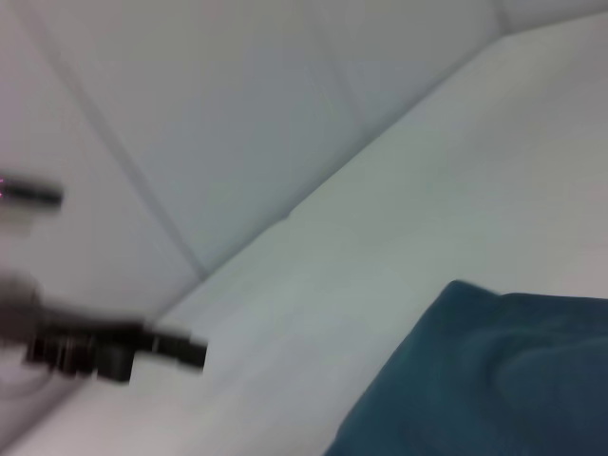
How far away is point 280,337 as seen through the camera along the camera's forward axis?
2.009ft

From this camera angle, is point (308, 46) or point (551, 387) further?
point (308, 46)

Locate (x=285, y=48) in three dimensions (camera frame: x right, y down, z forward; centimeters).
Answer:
(-3.8, -28.5, 90.7)

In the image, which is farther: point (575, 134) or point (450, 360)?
point (575, 134)

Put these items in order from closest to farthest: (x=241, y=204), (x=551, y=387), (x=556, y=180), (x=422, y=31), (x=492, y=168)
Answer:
1. (x=551, y=387)
2. (x=556, y=180)
3. (x=492, y=168)
4. (x=241, y=204)
5. (x=422, y=31)

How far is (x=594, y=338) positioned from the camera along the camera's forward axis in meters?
0.395

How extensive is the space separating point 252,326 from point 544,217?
1.109 feet

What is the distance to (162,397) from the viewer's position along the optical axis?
64.8 cm

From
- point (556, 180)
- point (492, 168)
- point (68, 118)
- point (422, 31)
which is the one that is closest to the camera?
point (556, 180)

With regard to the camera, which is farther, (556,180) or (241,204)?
(241,204)

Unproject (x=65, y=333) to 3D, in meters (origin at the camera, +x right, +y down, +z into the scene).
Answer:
(-0.155, 0.066, 0.368)

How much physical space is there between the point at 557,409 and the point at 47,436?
62.0cm

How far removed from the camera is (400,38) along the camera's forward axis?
1.005 metres

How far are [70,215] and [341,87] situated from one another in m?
0.470

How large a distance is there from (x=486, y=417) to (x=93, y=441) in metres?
0.464

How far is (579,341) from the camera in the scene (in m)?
0.399

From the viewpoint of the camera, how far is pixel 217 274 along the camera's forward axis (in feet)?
2.845

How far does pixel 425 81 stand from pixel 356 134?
173 mm

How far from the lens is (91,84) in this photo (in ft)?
2.564

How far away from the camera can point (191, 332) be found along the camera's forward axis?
2.434 feet

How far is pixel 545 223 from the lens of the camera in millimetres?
535

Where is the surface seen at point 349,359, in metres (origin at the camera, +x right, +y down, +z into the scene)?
(0.035, 0.116, 0.518)

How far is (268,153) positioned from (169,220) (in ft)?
0.620
